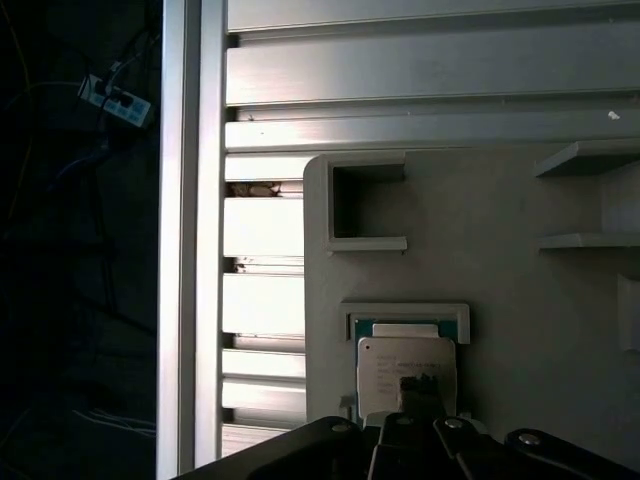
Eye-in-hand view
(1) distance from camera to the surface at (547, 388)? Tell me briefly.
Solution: 175 mm, roughly.
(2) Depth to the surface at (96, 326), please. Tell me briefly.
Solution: Looks like 1267 mm.
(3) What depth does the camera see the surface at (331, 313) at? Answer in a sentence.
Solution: I'd say 190 mm.
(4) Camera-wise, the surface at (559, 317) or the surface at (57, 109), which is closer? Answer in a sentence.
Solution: It's the surface at (559, 317).
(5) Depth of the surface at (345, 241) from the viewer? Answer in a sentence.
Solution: I'd say 153 mm.
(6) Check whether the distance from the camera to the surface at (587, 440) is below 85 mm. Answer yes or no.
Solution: No.
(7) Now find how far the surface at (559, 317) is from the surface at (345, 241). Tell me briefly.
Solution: 105 mm or so.
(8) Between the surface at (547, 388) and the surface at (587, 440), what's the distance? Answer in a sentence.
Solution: My estimate is 27 mm.
